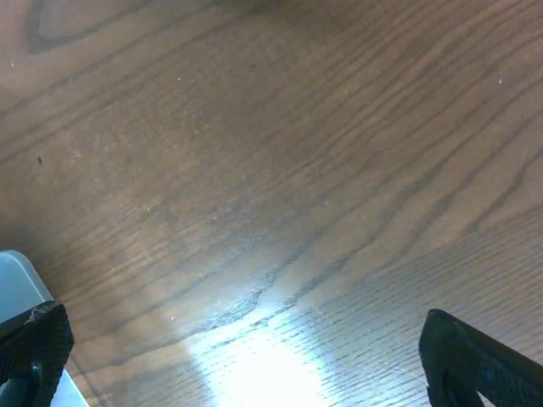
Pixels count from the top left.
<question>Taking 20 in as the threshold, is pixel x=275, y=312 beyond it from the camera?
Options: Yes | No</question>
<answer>No</answer>
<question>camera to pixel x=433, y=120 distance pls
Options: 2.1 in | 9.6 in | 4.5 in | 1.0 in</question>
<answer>9.6 in</answer>
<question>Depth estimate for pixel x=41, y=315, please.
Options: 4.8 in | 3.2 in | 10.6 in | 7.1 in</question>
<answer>3.2 in</answer>
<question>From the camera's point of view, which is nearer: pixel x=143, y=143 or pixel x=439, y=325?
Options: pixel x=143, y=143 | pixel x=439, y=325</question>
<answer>pixel x=439, y=325</answer>
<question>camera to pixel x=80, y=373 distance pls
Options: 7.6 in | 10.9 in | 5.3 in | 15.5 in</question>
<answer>10.9 in</answer>
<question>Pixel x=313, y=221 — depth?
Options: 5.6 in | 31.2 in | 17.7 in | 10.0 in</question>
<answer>10.0 in</answer>
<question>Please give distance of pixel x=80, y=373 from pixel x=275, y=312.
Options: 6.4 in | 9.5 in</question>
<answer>6.4 in</answer>
